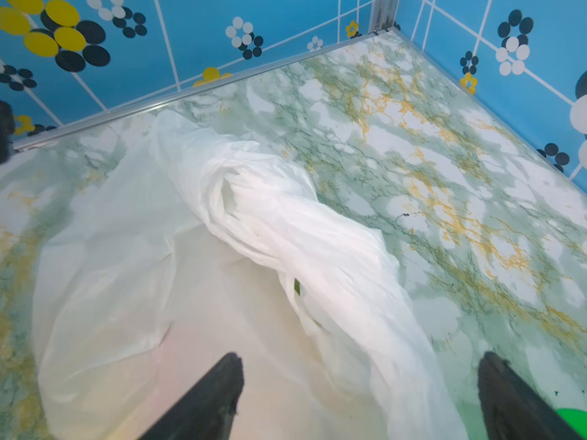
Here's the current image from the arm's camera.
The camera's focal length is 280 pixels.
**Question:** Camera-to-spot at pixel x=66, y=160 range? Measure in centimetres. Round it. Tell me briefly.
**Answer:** Estimated at 41 cm.

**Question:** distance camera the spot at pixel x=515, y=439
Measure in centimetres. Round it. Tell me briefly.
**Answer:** 7 cm from the camera.

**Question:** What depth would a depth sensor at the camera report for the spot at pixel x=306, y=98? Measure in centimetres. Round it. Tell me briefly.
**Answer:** Roughly 44 cm.

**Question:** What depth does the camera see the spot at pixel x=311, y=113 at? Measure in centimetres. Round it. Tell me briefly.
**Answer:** It's about 43 cm away.

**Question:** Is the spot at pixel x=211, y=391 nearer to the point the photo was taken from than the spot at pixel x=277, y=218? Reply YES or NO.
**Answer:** YES.

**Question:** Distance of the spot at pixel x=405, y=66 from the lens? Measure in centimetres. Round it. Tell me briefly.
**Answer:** 47 cm.

